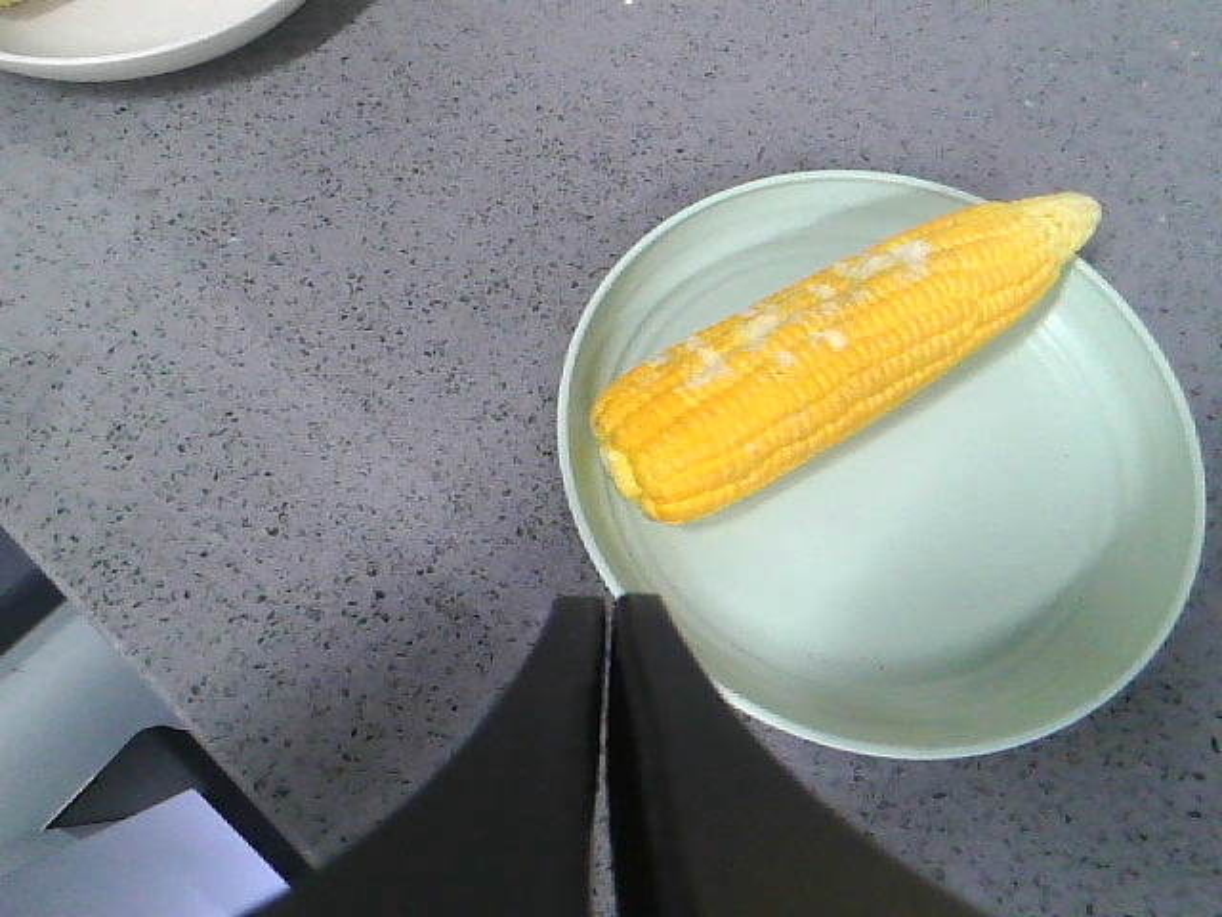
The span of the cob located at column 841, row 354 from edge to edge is 1.8 in.
